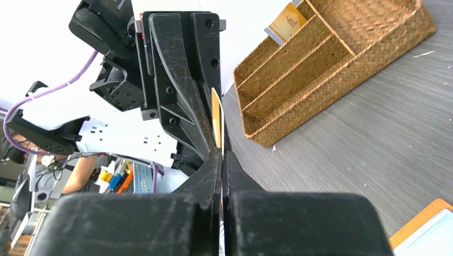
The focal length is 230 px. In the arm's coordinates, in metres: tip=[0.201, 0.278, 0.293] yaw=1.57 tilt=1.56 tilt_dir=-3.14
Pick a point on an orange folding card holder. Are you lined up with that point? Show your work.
Orange folding card holder: at (439, 205)
Spot straight below the gripper: (385, 232)
Error right in the image ≈ 0.067 m
Error up in the image ≈ 0.016 m
Image right, in the arm's axes = (cos(yaw), sin(yaw)) = (cos(1.57), sin(1.57)) = (0.001, 1.000)
Image up, in the arm's axes = (-sin(yaw), cos(yaw)) = (-1.000, 0.001)
Move = error right · image right + error up · image up = 0.067 · (0.001, 1.000) + 0.016 · (-1.000, 0.001) = (-0.016, 0.067) m
New position = tip + move = (0.201, 0.278) + (-0.016, 0.067) = (0.185, 0.345) m
Length of the move = √((-0.016)² + 0.067²) = 0.069 m
Lined up (within 0.02 m)? 0.069 ≥ 0.02, so no
